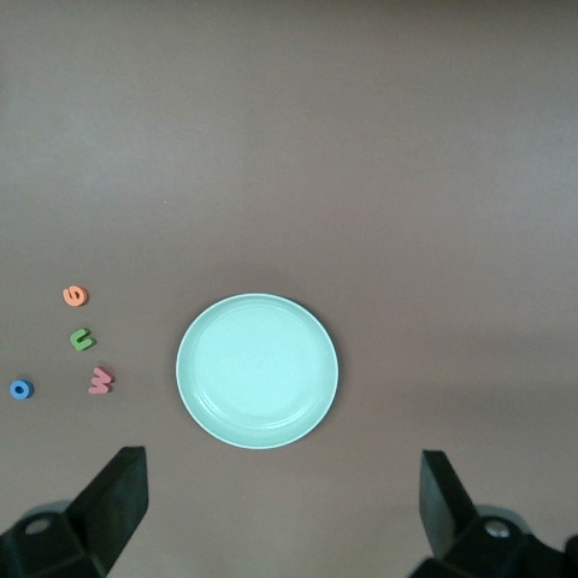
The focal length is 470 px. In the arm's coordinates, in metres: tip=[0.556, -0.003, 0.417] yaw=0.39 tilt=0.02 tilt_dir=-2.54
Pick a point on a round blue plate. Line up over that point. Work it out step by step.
Round blue plate: at (258, 372)
Going straight down, the gripper lands at: (313, 298)
Error right in the image ~ -0.071 m
Error up in the image ~ -0.095 m
Image right, in the arm's axes = (cos(yaw), sin(yaw)) = (cos(0.39), sin(0.39)) = (0.925, 0.380)
Image up, in the arm's axes = (-sin(yaw), cos(yaw)) = (-0.380, 0.925)
Move = error right * image right + error up * image up = -0.071 * (0.925, 0.380) + (-0.095) * (-0.380, 0.925) = (-0.030, -0.115) m
New position = tip + move = (0.556, -0.003) + (-0.030, -0.115) = (0.526, -0.118) m
Length of the move = sqrt((-0.030)**2 + (-0.115)**2) = 0.119 m
Lined up already (within 0.02 m)? 0.119 >= 0.02, so no
